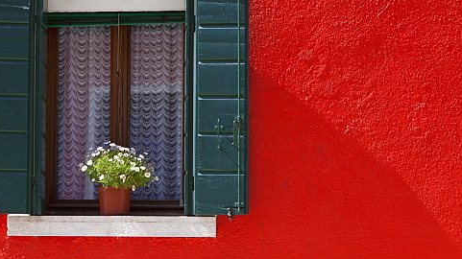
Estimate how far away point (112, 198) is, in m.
5.855
